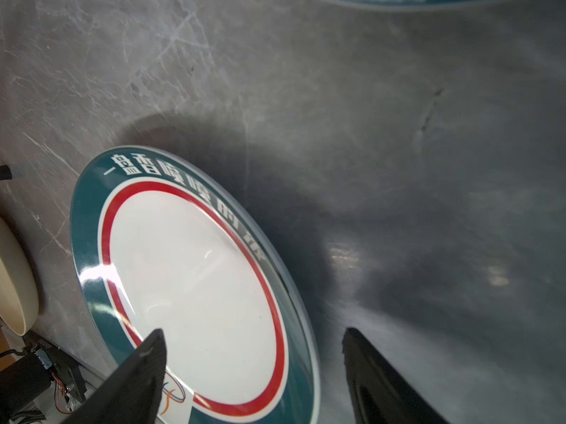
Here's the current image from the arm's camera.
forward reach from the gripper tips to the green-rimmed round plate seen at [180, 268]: 6 centimeters
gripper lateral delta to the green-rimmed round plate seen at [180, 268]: left: 4 centimeters
